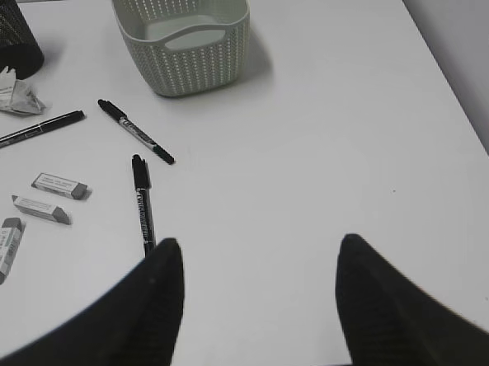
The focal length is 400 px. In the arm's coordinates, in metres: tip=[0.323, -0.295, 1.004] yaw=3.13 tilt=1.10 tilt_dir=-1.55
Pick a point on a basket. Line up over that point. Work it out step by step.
Basket: at (187, 44)
Spot straight below the gripper: below the image
Gap right in the image ≈ -0.090 m
Gap up in the image ≈ 0.386 m
Image right, in the arm's axes = (cos(yaw), sin(yaw)) = (cos(3.13), sin(3.13)) = (-1.000, 0.012)
Image up, in the arm's axes = (-sin(yaw), cos(yaw)) = (-0.012, -1.000)
Move = gap right · image right + gap up · image up = -0.090 · (-1.000, 0.012) + 0.386 · (-0.012, -1.000) = (0.085, -0.387) m
New position = tip + move = (0.323, -0.295) + (0.085, -0.387) = (0.408, -0.682) m
Length of the move = √(0.085² + (-0.387)²) = 0.396 m
Already lined up (within 0.02 m)? 0.396 ≥ 0.02, so no
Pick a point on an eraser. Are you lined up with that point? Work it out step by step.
Eraser: at (48, 183)
Spot straight below the gripper: below the image
Gap right in the image ≈ -0.226 m
Gap up in the image ≈ 0.211 m
Image right, in the arm's axes = (cos(yaw), sin(yaw)) = (cos(3.13), sin(3.13)) = (-1.000, 0.012)
Image up, in the arm's axes = (-sin(yaw), cos(yaw)) = (-0.012, -1.000)
Move = gap right · image right + gap up · image up = -0.226 · (-1.000, 0.012) + 0.211 · (-0.012, -1.000) = (0.223, -0.214) m
New position = tip + move = (0.323, -0.295) + (0.223, -0.214) = (0.546, -0.509) m
Length of the move = √(0.223² + (-0.214)²) = 0.309 m
Lined up (within 0.02 m)? 0.309 ≥ 0.02, so no
